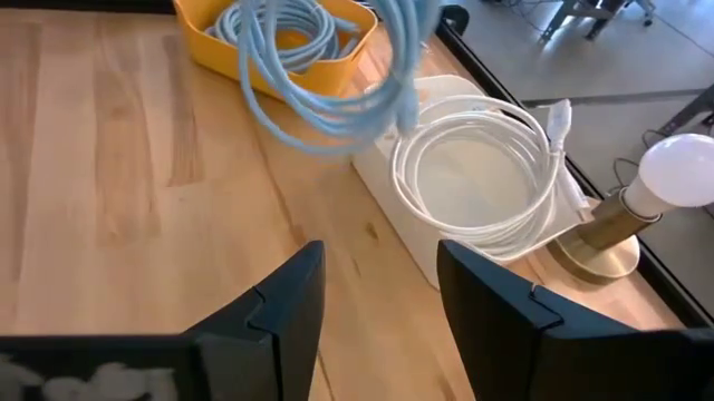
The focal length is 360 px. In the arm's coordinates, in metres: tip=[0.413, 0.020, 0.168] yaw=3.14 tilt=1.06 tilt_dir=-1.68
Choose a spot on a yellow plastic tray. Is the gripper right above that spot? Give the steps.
Yellow plastic tray: at (326, 78)
Spot straight below the gripper: (322, 388)
Gap right in the picture ≈ -0.018 m
Gap up in the picture ≈ 0.276 m
Picture right, in the arm's axes = (cos(yaw), sin(yaw)) = (cos(3.14), sin(3.14)) = (-1.000, 0.002)
Picture up, in the arm's axes = (-sin(yaw), cos(yaw)) = (-0.002, -1.000)
Move = gap right × picture right + gap up × picture up = -0.018 × (-1.000, 0.002) + 0.276 × (-0.002, -1.000) = (0.017, -0.276) m
Target = tip + move = (0.413, 0.020) + (0.017, -0.276) = (0.430, -0.256) m
Length of the move = √(0.017² + (-0.276)²) = 0.277 m
Lined up (within 0.02 m)? 0.277 ≥ 0.02, so no
